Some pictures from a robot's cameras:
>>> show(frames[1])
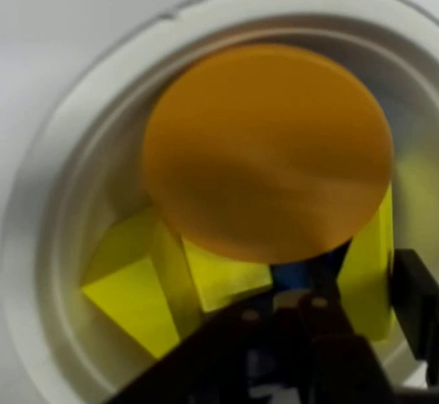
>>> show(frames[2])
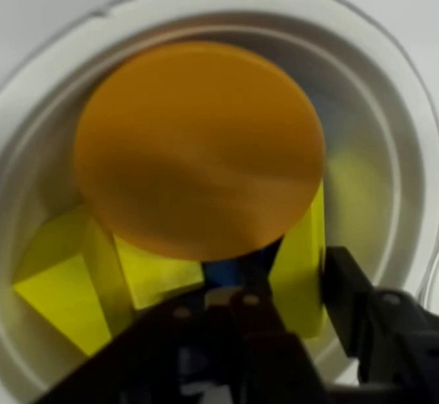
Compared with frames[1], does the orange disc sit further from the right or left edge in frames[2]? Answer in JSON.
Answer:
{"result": "right"}
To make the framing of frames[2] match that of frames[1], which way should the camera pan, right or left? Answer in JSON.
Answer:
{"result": "left"}
